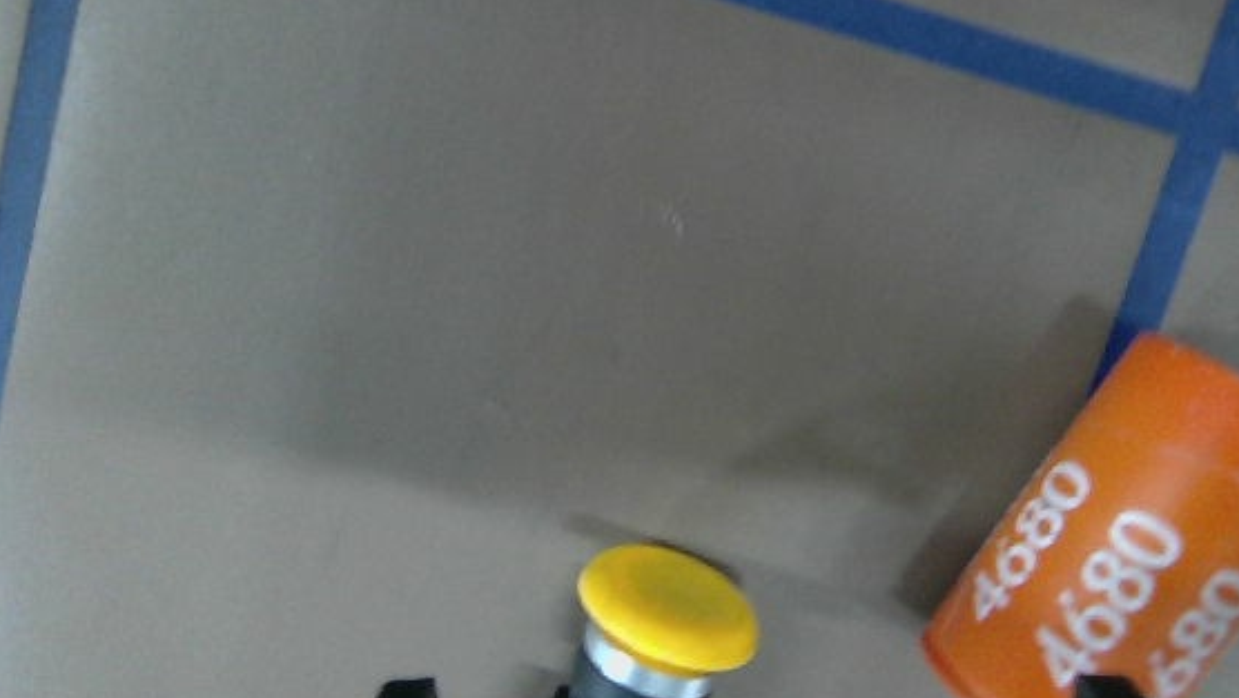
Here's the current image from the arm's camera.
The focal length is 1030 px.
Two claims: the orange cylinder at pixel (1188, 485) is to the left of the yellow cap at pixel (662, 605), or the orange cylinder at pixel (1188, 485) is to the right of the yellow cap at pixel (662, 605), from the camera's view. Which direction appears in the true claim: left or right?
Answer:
right
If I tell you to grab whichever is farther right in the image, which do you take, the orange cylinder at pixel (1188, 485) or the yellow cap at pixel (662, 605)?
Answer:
the orange cylinder
